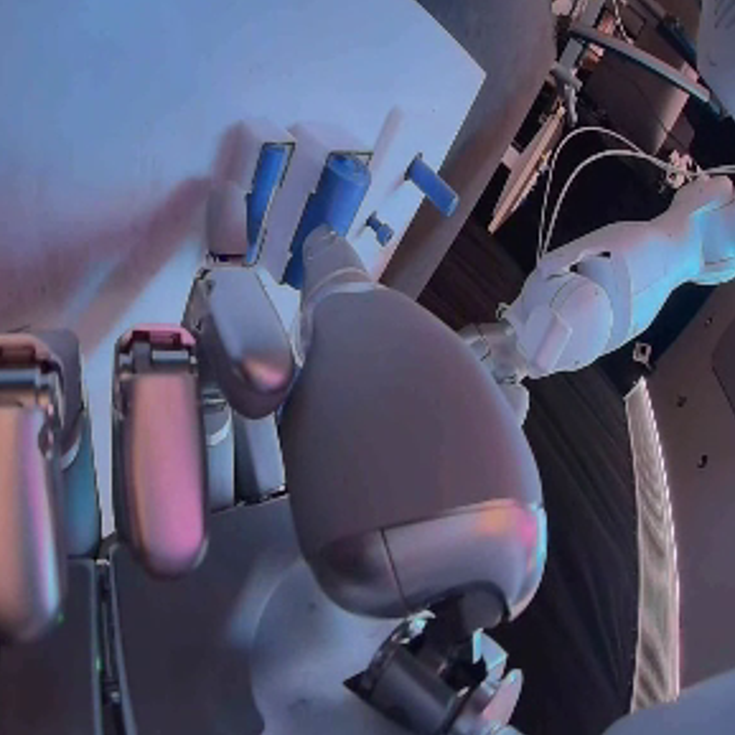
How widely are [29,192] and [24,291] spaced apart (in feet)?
0.10

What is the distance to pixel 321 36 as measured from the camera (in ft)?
0.35

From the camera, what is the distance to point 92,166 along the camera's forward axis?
68mm

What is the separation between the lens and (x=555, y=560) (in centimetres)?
125.4

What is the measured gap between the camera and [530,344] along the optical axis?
1.223 feet

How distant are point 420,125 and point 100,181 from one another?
219 millimetres

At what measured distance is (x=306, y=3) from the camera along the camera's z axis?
0.301 ft

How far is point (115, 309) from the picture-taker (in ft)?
0.36

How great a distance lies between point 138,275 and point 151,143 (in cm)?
4.6

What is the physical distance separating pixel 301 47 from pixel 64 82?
3.36 inches

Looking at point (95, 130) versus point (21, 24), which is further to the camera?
point (95, 130)

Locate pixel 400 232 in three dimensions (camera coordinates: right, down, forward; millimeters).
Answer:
(36, -109, 342)

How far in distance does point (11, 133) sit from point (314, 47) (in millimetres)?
109

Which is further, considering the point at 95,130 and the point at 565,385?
the point at 565,385

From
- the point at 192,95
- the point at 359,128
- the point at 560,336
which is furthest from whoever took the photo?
the point at 560,336

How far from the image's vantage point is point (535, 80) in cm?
47.4

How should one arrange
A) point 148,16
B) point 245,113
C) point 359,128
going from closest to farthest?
1. point 148,16
2. point 245,113
3. point 359,128

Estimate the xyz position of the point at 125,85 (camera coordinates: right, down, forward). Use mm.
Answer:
(-62, -60, 62)

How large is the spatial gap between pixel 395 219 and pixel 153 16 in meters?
0.26

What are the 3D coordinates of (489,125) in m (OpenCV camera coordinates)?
(0.174, -0.244, 0.399)

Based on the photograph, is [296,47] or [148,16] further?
[296,47]

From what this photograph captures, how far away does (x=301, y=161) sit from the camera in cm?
12.6

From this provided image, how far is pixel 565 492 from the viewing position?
1502 mm
